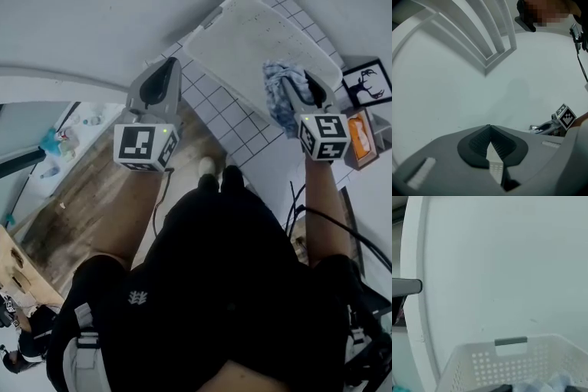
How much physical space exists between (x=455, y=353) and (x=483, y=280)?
1.325 feet

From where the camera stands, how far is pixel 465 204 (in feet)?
2.17

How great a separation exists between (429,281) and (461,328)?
0.28m

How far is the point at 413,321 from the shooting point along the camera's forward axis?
2.369 feet

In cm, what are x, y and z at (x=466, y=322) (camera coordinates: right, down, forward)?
(-11.8, 13.4, 68.6)

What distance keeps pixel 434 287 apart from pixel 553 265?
1.878 feet

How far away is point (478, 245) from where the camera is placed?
0.65m

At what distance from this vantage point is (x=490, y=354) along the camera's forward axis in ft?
1.07

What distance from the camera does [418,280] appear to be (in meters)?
0.26

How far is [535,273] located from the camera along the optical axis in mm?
587

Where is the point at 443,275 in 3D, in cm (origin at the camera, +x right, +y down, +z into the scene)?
(-22.7, -9.0, 70.5)

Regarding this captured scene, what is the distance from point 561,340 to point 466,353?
9.36 inches

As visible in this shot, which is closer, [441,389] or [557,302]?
[441,389]

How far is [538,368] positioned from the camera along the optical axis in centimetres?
32.3

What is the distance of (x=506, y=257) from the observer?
2.029ft

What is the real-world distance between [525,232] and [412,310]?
25.85 inches

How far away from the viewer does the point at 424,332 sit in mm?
723

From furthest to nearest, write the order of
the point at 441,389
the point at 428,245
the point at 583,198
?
the point at 428,245, the point at 583,198, the point at 441,389

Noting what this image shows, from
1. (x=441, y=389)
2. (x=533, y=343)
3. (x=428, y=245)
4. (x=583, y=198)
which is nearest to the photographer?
(x=441, y=389)

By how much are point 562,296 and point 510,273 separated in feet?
0.85

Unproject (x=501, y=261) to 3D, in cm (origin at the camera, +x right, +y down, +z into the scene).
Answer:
(4.5, -14.2, 62.6)

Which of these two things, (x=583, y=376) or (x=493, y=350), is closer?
(x=583, y=376)

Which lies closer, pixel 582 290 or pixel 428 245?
pixel 582 290
